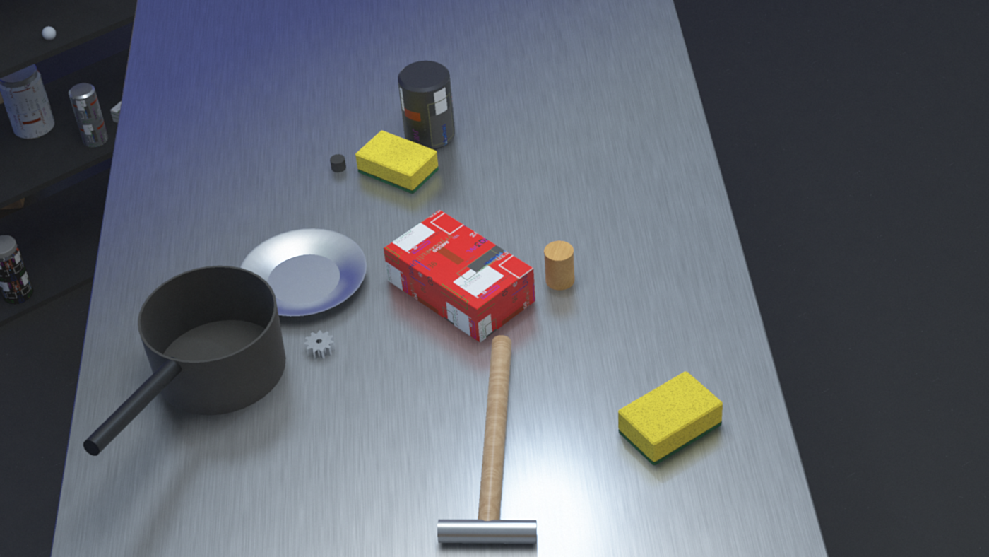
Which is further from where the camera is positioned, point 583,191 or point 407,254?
point 583,191

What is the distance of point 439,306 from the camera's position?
208.8 cm

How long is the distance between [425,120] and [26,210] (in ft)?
5.686

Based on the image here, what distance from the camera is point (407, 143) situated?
7.585 feet

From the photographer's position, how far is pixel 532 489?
6.177 ft

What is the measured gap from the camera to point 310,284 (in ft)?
7.069

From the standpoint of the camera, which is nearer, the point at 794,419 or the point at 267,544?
the point at 267,544

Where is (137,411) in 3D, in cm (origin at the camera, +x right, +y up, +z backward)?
(-40.9, -15.2, -187.0)

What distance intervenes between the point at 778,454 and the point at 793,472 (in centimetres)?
3.1

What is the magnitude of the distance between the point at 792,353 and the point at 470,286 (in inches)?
54.87

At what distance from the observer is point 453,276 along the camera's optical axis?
2068mm

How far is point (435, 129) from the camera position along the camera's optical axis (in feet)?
7.635

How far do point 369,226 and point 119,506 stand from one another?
0.545 meters

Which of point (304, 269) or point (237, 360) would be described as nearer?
point (237, 360)

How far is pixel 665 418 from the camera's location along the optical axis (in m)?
1.898

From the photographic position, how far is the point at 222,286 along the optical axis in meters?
2.076

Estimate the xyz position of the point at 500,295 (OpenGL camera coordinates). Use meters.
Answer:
(0.008, -0.022, -2.046)
